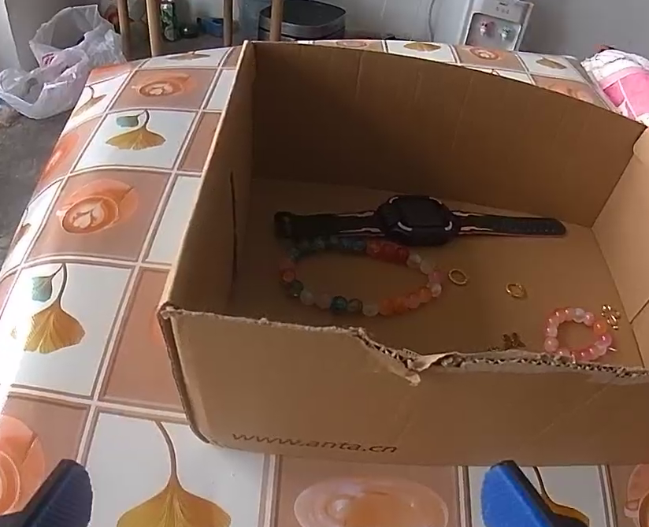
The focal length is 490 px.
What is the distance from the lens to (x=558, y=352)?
28.3cm

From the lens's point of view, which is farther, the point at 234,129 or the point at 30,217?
the point at 30,217

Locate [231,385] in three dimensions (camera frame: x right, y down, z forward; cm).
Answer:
(-3.3, 4.3, 16.8)

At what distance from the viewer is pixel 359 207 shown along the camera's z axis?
0.345 metres

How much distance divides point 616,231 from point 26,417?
0.423 m

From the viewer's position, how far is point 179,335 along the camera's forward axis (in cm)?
14.6

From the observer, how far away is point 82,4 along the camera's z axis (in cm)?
146.0

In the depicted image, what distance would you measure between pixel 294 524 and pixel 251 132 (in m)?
0.244

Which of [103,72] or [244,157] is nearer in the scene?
[244,157]

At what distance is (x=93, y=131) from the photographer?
0.395m

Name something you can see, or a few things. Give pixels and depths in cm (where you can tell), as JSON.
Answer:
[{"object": "black watch", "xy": [411, 220], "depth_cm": 32.2}, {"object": "multicoloured bead bracelet", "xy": [359, 298]}, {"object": "pink bead bracelet", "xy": [575, 333]}, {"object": "open cardboard box", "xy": [304, 411], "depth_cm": 18.0}]

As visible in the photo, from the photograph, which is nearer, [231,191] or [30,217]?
[231,191]

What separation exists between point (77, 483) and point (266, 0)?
5.692ft

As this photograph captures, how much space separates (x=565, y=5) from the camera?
164.4cm

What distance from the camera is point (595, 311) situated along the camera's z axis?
312 mm

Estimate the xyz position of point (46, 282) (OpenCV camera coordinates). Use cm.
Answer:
(-17.5, 0.7, 27.3)

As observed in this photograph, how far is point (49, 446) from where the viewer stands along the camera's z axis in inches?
8.04

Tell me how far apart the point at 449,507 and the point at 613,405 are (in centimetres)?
9.5
